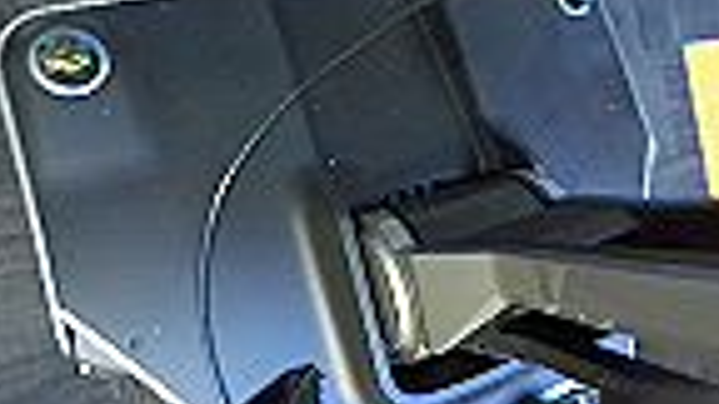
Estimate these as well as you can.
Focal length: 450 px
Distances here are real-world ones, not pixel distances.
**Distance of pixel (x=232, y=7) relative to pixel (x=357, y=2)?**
151 mm.

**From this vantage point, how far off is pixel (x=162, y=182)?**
377 mm.

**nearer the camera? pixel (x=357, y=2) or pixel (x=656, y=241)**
Pixel (x=656, y=241).

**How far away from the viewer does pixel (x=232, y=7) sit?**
418 mm.

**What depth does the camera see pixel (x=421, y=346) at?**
333 mm.

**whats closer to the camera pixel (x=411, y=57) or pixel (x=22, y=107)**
Pixel (x=22, y=107).

